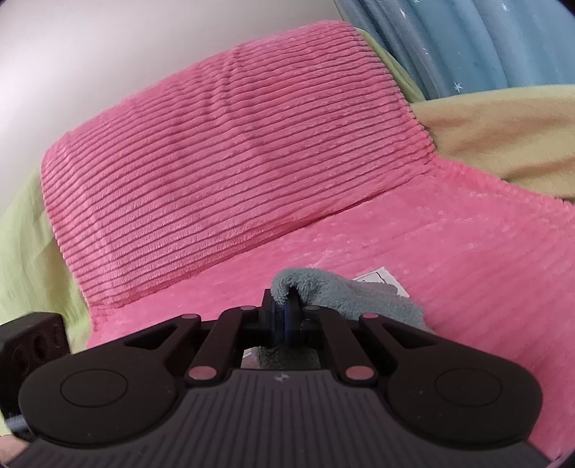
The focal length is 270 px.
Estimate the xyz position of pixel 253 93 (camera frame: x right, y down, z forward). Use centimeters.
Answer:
(-6.5, -29.4, 49.0)

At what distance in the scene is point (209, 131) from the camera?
481mm

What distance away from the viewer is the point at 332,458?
3.3cm

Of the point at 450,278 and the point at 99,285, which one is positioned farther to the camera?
the point at 99,285

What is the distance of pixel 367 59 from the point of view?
0.513 metres

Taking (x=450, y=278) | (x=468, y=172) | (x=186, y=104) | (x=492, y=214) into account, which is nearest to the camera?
(x=450, y=278)

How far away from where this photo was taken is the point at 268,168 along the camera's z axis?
495mm

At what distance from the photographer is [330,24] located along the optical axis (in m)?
0.527

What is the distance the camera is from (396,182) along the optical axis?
503 millimetres

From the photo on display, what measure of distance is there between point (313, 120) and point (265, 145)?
112 mm

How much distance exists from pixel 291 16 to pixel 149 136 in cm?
63.2

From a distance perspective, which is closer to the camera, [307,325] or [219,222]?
[307,325]

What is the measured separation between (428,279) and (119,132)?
1.978 ft

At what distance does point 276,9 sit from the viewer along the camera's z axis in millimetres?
647

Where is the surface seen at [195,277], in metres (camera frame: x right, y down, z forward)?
(-0.172, 0.073, 0.488)

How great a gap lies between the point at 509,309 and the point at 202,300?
15.64 inches

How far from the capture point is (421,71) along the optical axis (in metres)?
0.517
